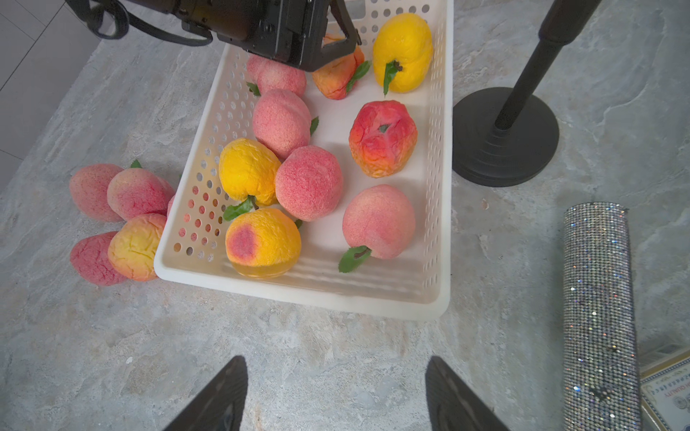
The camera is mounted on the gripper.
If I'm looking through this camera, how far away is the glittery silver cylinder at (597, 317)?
18.4 cm
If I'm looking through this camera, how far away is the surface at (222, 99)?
28.6 cm
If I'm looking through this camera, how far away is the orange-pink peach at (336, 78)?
30.2 cm
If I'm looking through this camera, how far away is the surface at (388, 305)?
17.3 cm
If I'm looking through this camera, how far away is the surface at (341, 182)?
25.9 cm
